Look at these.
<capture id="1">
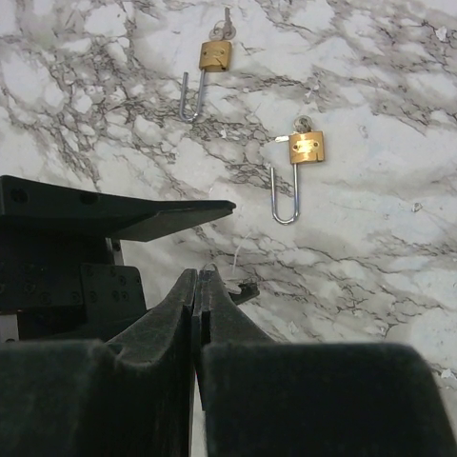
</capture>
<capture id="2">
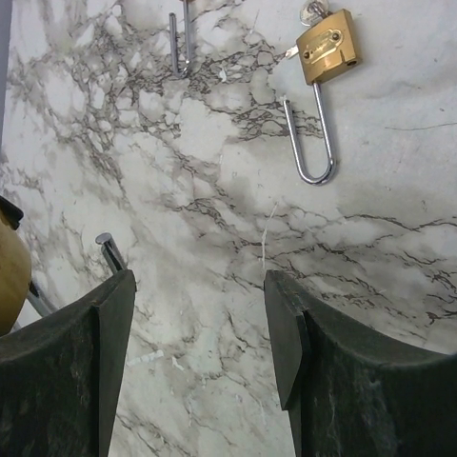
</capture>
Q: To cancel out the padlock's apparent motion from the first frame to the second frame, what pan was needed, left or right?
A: right
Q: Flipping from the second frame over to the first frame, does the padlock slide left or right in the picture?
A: left
